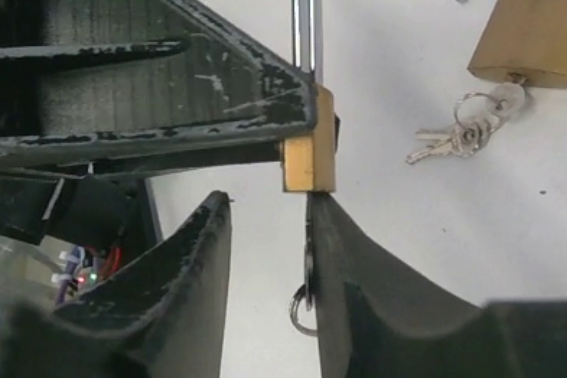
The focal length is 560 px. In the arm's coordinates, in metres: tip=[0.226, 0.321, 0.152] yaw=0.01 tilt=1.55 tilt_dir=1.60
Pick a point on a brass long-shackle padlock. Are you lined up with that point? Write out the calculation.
Brass long-shackle padlock: at (308, 157)
Going straight down, the gripper lands at: (270, 203)
Error right in the image ≈ 0.021 m
Error up in the image ≈ 0.000 m
Image right, in the arm's axes = (cos(yaw), sin(yaw)) = (cos(0.01), sin(0.01)) = (1.000, 0.010)
Image up, in the arm's axes = (-sin(yaw), cos(yaw)) = (-0.010, 1.000)
Move = error right · image right + error up · image up = 0.021 · (1.000, 0.010) + 0.000 · (-0.010, 1.000) = (0.021, 0.000) m
Goal = tip + move = (0.226, 0.321) + (0.021, 0.000) = (0.247, 0.321) m
Distance to move = √(0.021² + 0.000²) = 0.021 m
Lined up (within 0.02 m)? 0.021 ≥ 0.02, so no
